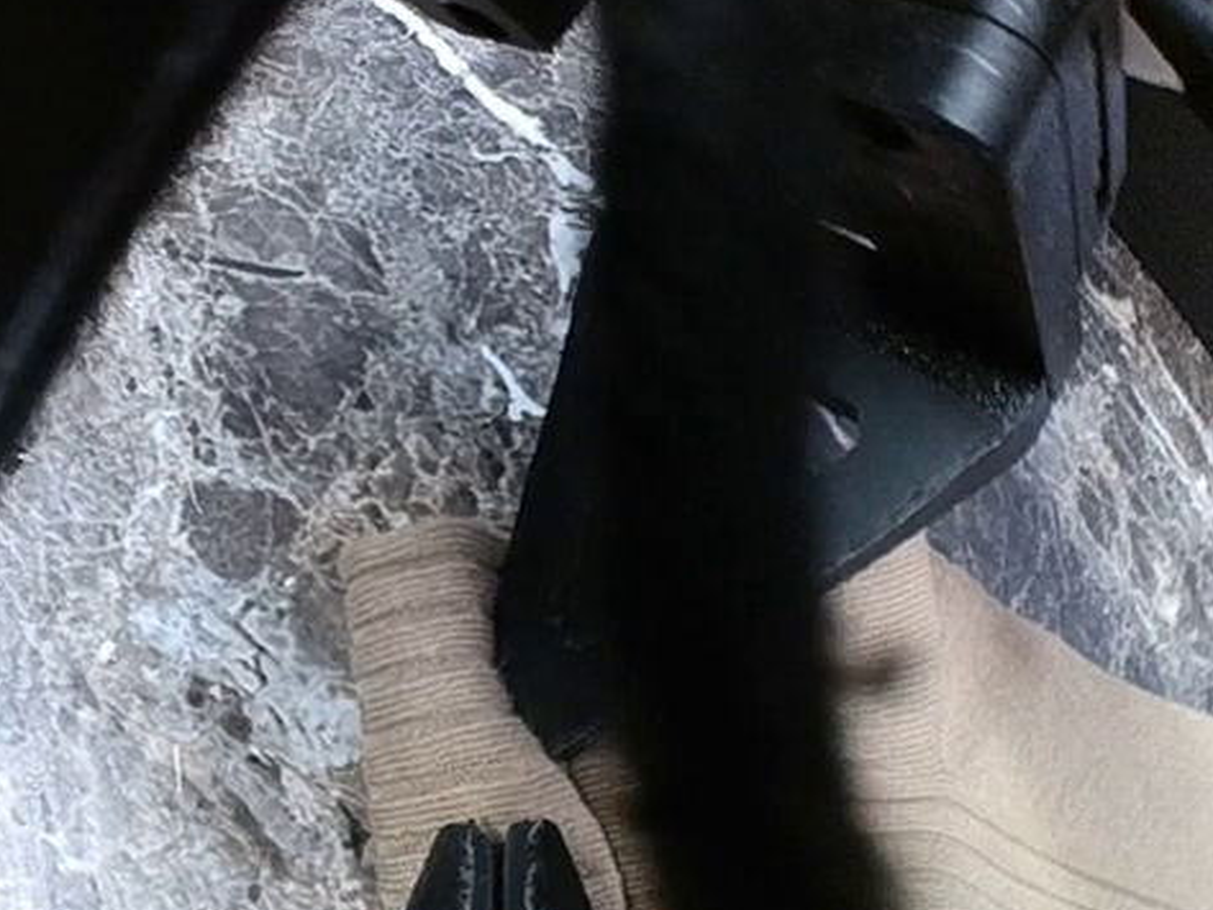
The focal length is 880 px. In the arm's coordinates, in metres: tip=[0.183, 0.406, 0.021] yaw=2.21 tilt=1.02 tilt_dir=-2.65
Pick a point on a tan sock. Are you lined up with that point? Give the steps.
Tan sock: at (452, 760)
Spot straight below the gripper: (497, 862)
Gap right in the picture ≈ -0.005 m
Gap up in the picture ≈ 0.012 m
Picture right, in the arm's axes = (cos(yaw), sin(yaw)) = (cos(2.21), sin(2.21)) = (-0.597, 0.803)
Picture up, in the arm's axes = (-sin(yaw), cos(yaw)) = (-0.803, -0.597)
Move = gap right × picture right + gap up × picture up = -0.005 × (-0.597, 0.803) + 0.012 × (-0.803, -0.597) = (-0.007, -0.011) m
Target = tip + move = (0.183, 0.406) + (-0.007, -0.011) = (0.176, 0.395) m
Distance to move = √((-0.007)² + (-0.011)²) = 0.013 m
Lined up (within 0.02 m)? 0.013 < 0.02, so yes
